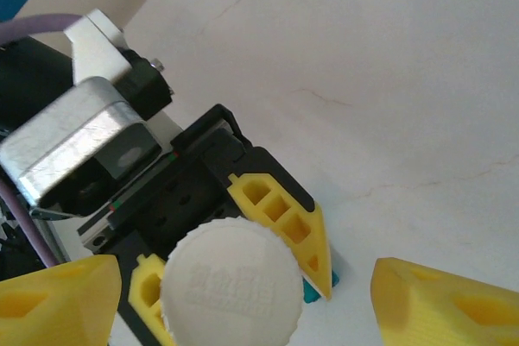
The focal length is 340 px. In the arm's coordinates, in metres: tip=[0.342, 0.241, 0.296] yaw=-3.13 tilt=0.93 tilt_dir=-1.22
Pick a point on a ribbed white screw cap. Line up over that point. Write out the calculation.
Ribbed white screw cap: at (230, 293)
Where the gripper would land: (245, 272)
Error right in the picture ≈ -0.002 m
Error up in the picture ≈ -0.006 m
Picture right, in the arm's axes = (cos(yaw), sin(yaw)) = (cos(-3.13), sin(-3.13)) = (-1.000, -0.012)
Picture up, in the arm's axes = (-sin(yaw), cos(yaw)) = (0.012, -1.000)
Move = error right × picture right + error up × picture up = -0.002 × (-1.000, -0.012) + (-0.006) × (0.012, -1.000) = (0.002, 0.006) m
Goal = tip + move = (0.342, 0.241) + (0.002, 0.006) = (0.344, 0.247) m
Distance to move = √(0.002² + 0.006²) = 0.006 m
Lined up already (within 0.02 m)? 0.006 < 0.02, so yes
